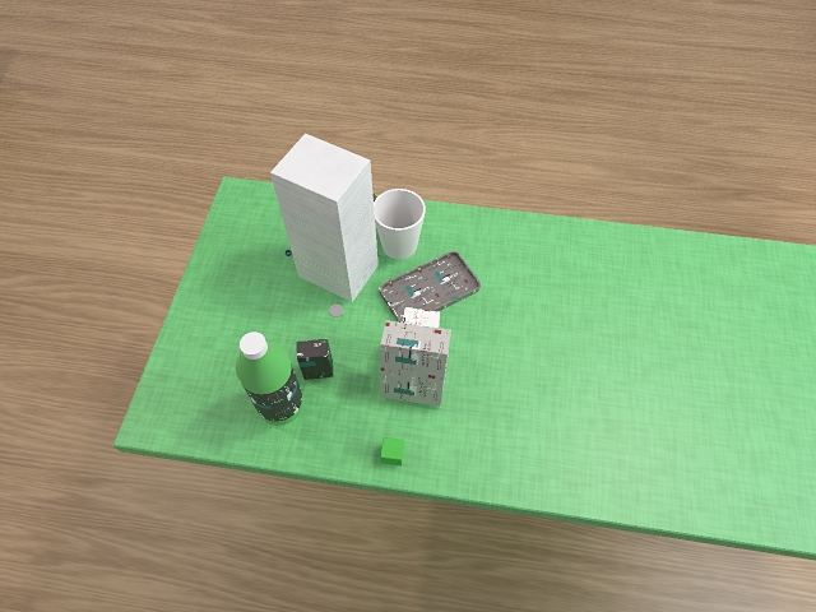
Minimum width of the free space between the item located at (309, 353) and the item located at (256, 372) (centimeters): 1.4
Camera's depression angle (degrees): 59
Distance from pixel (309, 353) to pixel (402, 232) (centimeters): 23.4
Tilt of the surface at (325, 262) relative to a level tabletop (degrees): 90
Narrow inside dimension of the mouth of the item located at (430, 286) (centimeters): 7.7
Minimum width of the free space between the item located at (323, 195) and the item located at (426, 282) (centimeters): 2.6
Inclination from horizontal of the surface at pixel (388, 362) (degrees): 77
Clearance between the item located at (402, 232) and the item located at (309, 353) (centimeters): 19.4
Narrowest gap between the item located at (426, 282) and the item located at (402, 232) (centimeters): 2.9
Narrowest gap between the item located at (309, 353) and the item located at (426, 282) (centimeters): 11.6
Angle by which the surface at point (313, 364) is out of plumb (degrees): 1
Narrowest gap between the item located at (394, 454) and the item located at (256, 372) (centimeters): 12.7
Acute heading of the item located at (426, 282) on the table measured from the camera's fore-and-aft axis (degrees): 61
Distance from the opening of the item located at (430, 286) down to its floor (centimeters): 0.9
